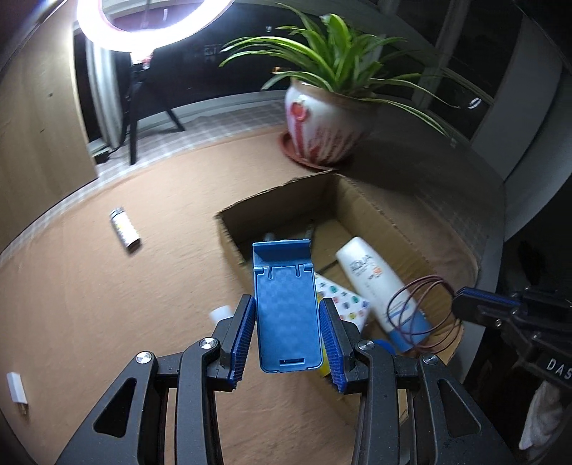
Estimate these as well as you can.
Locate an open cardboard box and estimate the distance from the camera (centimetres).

[357, 200], 26 cm

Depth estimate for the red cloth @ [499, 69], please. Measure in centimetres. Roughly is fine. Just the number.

Not in view

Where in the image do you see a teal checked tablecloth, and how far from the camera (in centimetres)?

Can't see any teal checked tablecloth

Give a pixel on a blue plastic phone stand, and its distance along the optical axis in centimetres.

[286, 315], 12 cm

